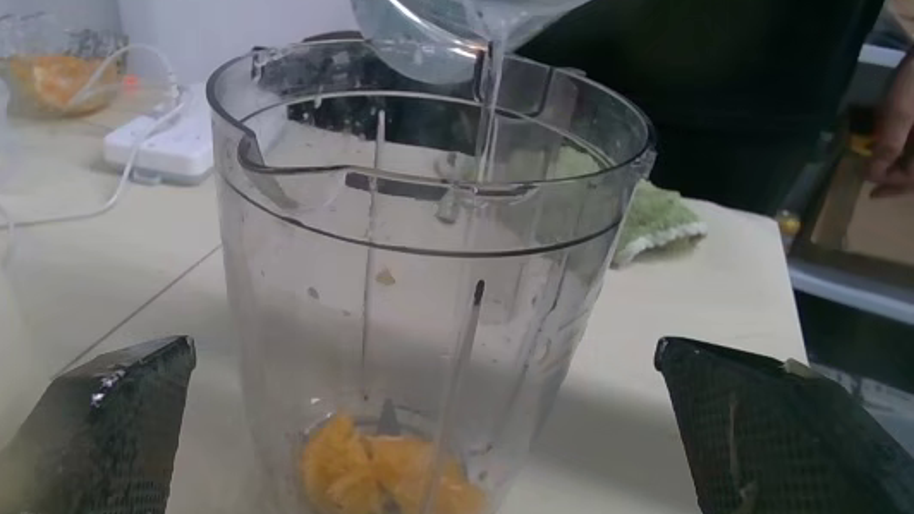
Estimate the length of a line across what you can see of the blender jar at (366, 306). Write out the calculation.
True size ≈ 10.4 cm
Edges: (235, 319), (599, 284)
Size in the image = √((599 − 235)² + (319 − 284)²) = 366 px
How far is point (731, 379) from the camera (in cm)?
8.1
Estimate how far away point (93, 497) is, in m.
0.065
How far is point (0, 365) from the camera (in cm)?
21.2
